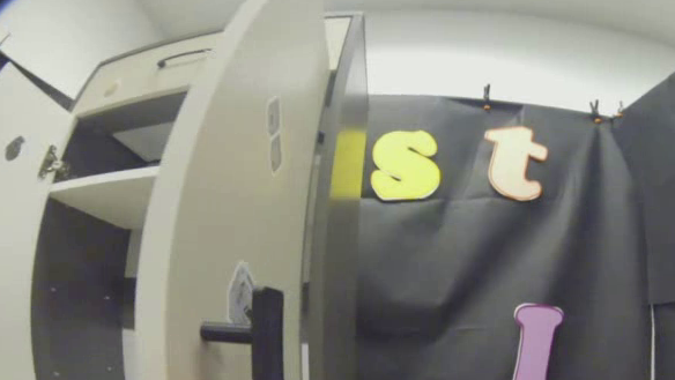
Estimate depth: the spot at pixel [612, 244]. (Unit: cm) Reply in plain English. Close to 75.4 centimetres.
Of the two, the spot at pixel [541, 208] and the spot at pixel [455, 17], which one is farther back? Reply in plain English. The spot at pixel [455, 17] is more distant.
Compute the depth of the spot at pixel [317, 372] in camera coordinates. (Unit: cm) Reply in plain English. Somewhere near 31.6 centimetres.
